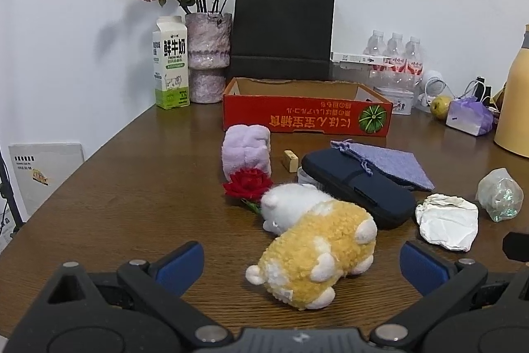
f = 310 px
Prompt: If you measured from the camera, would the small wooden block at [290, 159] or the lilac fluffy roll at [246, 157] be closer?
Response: the lilac fluffy roll

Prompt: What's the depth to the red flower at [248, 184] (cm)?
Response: around 32.8 cm

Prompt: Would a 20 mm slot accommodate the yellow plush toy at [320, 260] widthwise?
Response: no

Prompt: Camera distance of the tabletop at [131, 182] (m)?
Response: around 0.369 m

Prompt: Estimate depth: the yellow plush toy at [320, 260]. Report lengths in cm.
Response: around 19.9 cm

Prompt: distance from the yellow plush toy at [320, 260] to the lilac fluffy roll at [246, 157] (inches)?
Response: around 7.4 in

